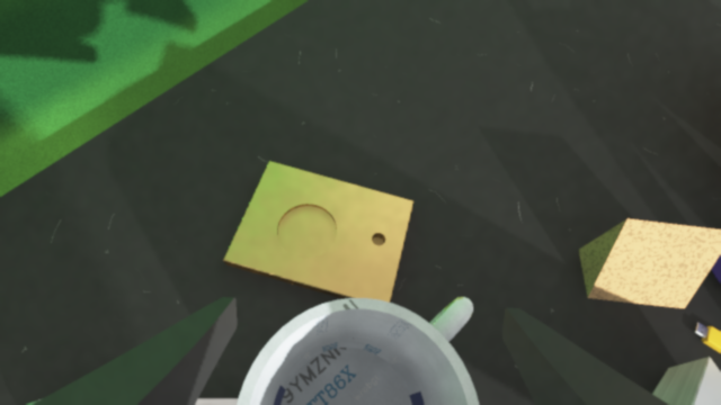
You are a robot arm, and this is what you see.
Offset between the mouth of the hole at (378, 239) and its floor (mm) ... 8
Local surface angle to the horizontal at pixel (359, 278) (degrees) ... 0
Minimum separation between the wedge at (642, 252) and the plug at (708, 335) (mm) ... 10
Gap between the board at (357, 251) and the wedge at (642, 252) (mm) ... 124
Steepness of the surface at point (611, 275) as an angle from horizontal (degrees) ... 56
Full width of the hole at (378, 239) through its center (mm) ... 9
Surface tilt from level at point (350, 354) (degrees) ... 0
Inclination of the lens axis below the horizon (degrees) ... 62
